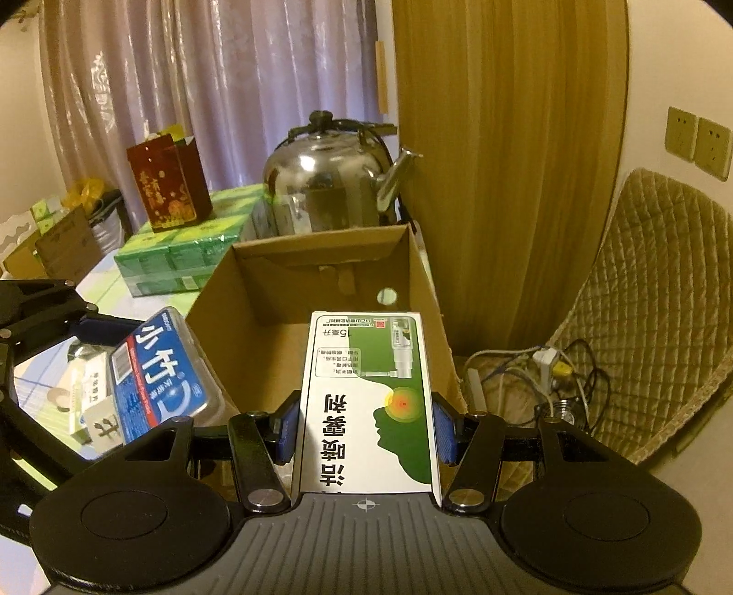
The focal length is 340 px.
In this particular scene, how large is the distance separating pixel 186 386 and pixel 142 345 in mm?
48

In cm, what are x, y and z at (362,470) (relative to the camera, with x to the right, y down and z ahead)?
(0.0, 5.5, 11.2)

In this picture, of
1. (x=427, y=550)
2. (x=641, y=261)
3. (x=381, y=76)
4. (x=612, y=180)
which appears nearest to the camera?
(x=427, y=550)

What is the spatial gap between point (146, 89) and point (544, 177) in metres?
1.611

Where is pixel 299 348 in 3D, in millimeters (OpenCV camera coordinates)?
(-81, 41, 427)

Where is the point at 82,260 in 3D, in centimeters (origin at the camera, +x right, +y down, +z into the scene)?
(-120.4, -23.7, 108.4)

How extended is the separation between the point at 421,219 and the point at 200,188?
0.439m

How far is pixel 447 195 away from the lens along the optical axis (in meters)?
0.652

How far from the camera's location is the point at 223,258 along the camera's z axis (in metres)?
0.365

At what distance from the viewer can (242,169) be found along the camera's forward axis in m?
1.381

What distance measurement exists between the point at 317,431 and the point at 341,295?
0.318 meters

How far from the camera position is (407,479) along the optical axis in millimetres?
109

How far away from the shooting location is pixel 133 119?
1148mm

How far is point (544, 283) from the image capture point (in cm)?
78.4

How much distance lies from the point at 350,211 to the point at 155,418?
46.2 centimetres

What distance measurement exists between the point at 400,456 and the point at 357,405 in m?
0.026

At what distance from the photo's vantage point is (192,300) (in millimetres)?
528

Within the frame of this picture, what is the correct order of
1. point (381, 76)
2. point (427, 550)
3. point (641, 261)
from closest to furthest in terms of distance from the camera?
point (427, 550) → point (641, 261) → point (381, 76)

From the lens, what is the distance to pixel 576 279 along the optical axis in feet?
2.527

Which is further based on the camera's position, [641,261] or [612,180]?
[612,180]

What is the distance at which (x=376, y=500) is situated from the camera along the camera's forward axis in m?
0.056

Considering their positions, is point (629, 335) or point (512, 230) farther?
point (512, 230)
